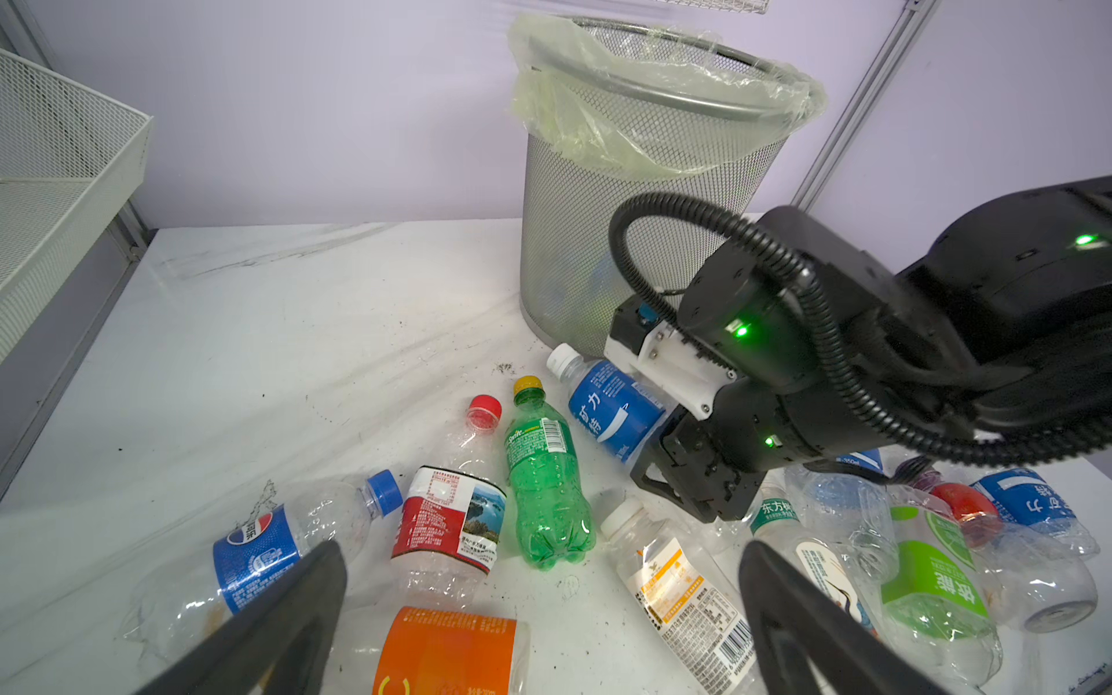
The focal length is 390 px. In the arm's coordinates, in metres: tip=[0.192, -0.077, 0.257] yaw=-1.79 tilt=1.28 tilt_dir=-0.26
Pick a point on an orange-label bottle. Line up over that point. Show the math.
Orange-label bottle: at (445, 650)
Where the gripper would land: below the picture
Offset right in the picture ~ -0.032 m
Offset up in the picture ~ 0.018 m
Picture right, in the arm's axes = (cos(yaw), sin(yaw)) = (cos(-1.79), sin(-1.79)) = (-0.217, -0.976)
Picture up, in the arm's axes = (-sin(yaw), cos(yaw)) = (0.976, -0.217)
Move = offset right * picture right + offset up * picture up = -0.032 * (-0.217, -0.976) + 0.018 * (0.976, -0.217) = (0.025, 0.027) m
Target = tip + move = (0.192, -0.077) + (0.025, 0.027) = (0.217, -0.050) m
Distance to move = sqrt(0.025**2 + 0.027**2) = 0.037 m
Lined up before moving (within 0.02 m)? 0.037 >= 0.02, so no
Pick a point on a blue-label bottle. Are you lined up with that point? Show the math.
Blue-label bottle: at (607, 409)
Where the gripper would land: below the picture
Offset right in the picture ~ 0.086 m
Offset up in the picture ~ 0.188 m
Picture right, in the arm's axes = (cos(yaw), sin(yaw)) = (cos(-1.79), sin(-1.79)) = (-0.217, -0.976)
Picture up, in the arm's axes = (-sin(yaw), cos(yaw)) = (0.976, -0.217)
Move = offset right * picture right + offset up * picture up = 0.086 * (-0.217, -0.976) + 0.188 * (0.976, -0.217) = (0.165, -0.125) m
Target = tip + move = (0.192, -0.077) + (0.165, -0.125) = (0.357, -0.202) m
Distance to move = sqrt(0.165**2 + (-0.125)**2) = 0.207 m
Lined up (within 0.02 m)? 0.207 >= 0.02, so no
